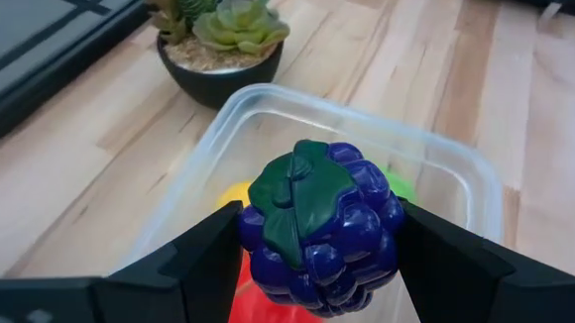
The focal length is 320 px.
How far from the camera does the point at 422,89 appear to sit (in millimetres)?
319

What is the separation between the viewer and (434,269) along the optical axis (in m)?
0.077

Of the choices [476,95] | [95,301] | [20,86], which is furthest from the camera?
[476,95]

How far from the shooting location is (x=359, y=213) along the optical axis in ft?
0.254

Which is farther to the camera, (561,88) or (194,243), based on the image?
(561,88)

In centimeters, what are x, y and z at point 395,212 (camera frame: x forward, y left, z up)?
(8.7, -2.9, -1.4)

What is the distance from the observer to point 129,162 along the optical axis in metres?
0.257

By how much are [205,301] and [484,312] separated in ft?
0.185

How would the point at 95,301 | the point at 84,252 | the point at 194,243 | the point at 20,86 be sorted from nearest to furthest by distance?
the point at 95,301, the point at 194,243, the point at 84,252, the point at 20,86

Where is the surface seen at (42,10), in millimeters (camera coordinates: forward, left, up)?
(1754, 1367, 842)

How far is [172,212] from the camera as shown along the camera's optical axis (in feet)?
0.545

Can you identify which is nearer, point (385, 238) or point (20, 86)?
point (385, 238)

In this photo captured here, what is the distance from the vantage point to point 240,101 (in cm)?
20.8

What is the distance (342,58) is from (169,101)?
182mm

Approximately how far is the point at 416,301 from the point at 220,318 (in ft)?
0.173

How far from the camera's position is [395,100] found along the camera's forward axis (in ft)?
1.011

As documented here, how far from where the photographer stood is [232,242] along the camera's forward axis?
0.287 feet

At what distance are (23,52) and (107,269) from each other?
190.6 centimetres

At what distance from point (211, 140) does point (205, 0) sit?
0.124 metres

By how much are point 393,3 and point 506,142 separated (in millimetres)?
226

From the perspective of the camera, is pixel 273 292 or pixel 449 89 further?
pixel 449 89

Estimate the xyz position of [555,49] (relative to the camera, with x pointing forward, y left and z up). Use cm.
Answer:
(36.4, -30.6, 12.9)

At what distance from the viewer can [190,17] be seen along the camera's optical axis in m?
0.246
